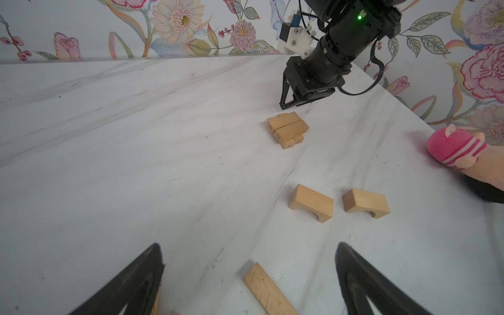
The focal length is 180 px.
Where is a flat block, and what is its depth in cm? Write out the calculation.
Location: (268, 290)
Edge pixels: (257, 300), (276, 285)
Apparent span = √((276 - 257)² + (300 - 285)²) = 24 px
Actual span ≈ 2.7 cm
Distance from the camera = focal length · actual span / apparent span = 180 · 2.7 / 24 = 20.3 cm
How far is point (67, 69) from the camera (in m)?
0.39
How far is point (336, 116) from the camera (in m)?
0.46
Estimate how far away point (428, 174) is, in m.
0.39
